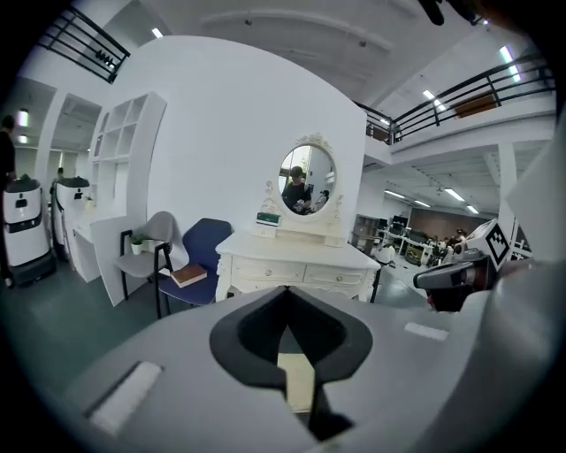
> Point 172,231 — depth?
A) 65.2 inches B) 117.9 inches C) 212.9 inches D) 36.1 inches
D
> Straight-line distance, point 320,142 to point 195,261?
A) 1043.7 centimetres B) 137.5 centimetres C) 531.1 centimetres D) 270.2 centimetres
B
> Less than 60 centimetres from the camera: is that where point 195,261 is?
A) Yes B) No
B
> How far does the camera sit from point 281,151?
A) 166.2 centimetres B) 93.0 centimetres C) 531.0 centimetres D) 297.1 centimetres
B
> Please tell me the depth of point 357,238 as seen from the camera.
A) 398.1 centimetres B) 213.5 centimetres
A
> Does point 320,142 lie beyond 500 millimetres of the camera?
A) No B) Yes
B
